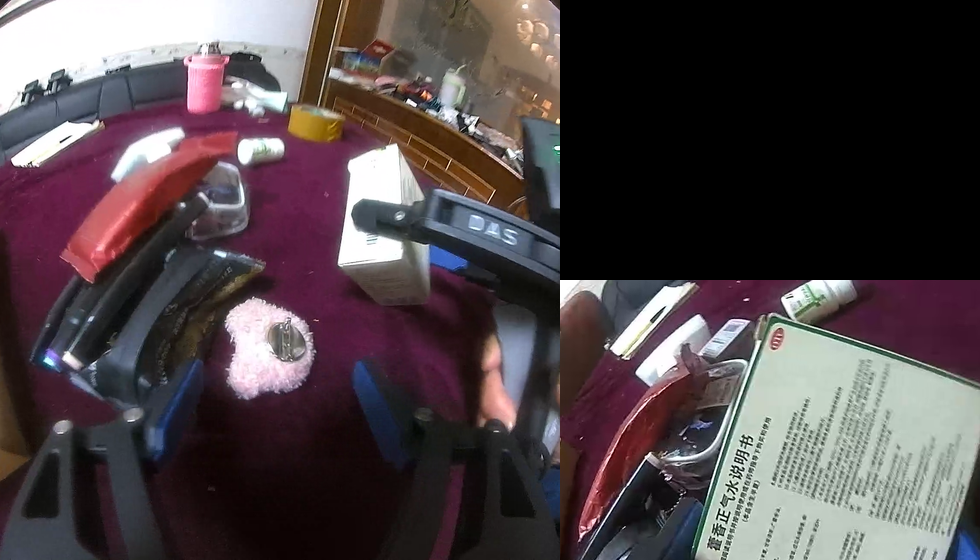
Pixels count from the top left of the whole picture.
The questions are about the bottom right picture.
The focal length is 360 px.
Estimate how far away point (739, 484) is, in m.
0.10
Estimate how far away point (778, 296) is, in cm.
40.3
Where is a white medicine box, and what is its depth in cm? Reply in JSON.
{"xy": [842, 501], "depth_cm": 9.8}
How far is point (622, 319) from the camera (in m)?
1.57
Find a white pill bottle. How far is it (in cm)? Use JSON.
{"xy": [819, 293], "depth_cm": 29.2}
